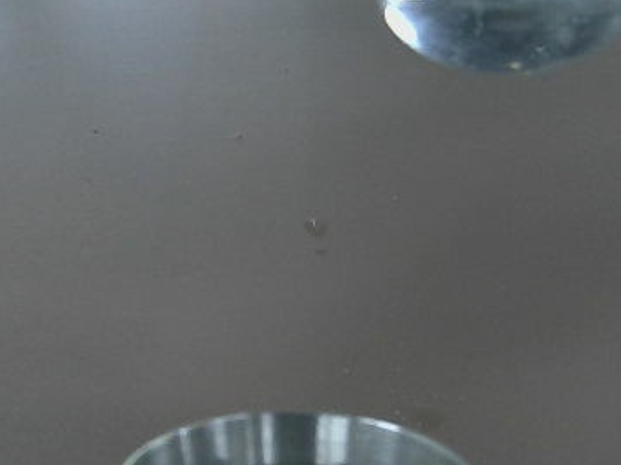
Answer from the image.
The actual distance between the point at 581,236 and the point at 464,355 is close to 11 cm.
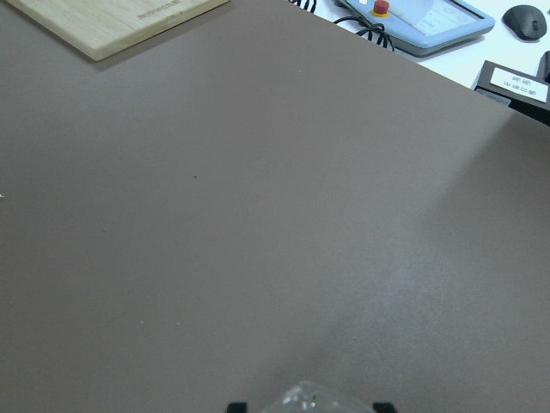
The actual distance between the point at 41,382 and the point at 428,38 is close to 75 cm.
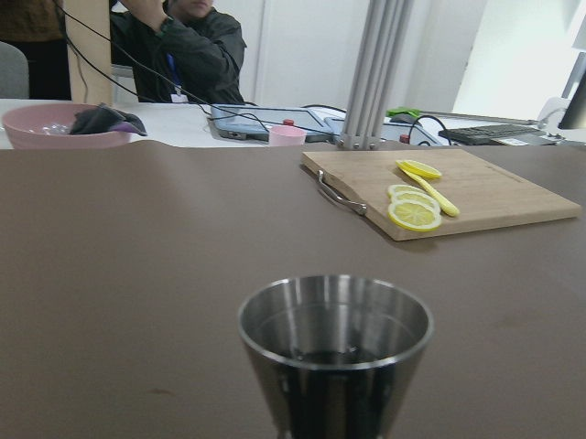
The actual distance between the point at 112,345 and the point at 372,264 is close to 24 cm.
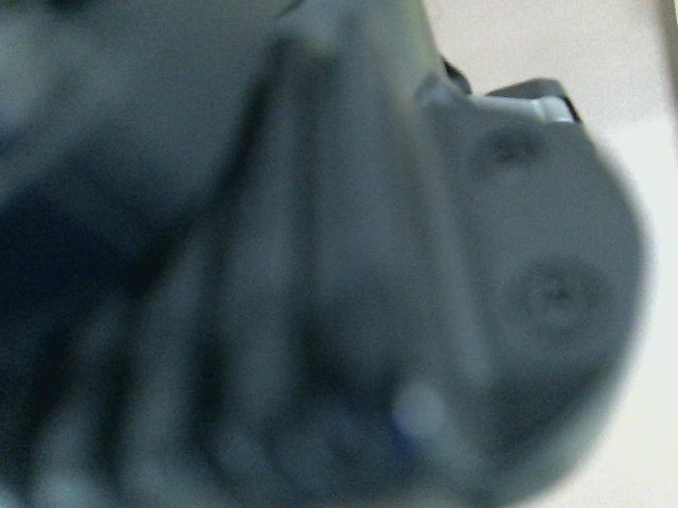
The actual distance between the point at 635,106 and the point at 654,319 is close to 14 cm.
